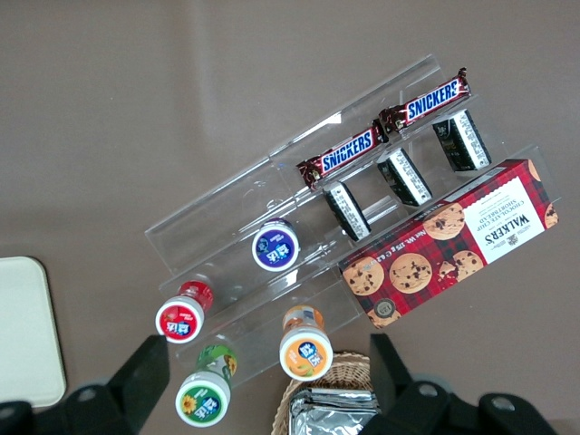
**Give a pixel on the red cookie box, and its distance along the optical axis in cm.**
(454, 243), 41.3cm

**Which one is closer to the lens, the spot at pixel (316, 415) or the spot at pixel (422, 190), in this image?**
the spot at pixel (422, 190)

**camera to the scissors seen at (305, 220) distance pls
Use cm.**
No scissors in view, so I can't say.

